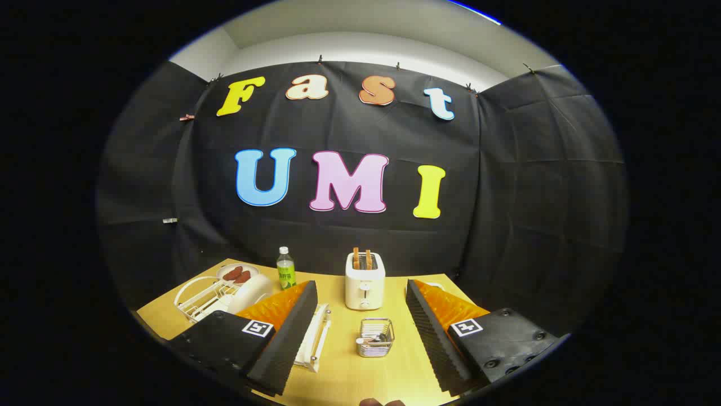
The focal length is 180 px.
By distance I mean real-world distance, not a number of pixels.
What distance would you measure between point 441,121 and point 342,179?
707 millimetres

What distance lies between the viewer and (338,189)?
2.681ft

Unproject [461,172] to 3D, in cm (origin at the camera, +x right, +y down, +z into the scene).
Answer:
(55.2, -25.0, 94.3)

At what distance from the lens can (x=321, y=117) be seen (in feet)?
2.56

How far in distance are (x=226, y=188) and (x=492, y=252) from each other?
1.50 m

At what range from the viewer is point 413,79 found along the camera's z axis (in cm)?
84.9

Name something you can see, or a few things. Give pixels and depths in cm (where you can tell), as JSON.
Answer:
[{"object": "wooden table", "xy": [343, 372]}, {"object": "green-labelled bottle", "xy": [285, 269], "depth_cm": 54.4}, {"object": "white toaster", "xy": [365, 279], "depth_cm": 50.4}, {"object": "white plate", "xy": [248, 294]}, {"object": "white dish rack", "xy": [205, 299]}, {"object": "white napkin holder", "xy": [314, 339]}]

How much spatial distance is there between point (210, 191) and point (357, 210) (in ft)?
2.58

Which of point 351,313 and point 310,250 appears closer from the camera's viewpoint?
point 351,313

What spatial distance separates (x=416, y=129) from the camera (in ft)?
2.87

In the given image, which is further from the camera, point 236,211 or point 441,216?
point 441,216

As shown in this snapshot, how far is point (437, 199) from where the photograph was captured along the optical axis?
3.040ft

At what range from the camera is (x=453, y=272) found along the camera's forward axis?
100.9 centimetres

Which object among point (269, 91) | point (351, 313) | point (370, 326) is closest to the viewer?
point (370, 326)

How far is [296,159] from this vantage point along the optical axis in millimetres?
774

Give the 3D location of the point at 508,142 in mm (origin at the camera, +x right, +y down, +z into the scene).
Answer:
(863, -472, 785)

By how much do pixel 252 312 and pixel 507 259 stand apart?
1138 millimetres

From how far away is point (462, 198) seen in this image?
3.144 feet
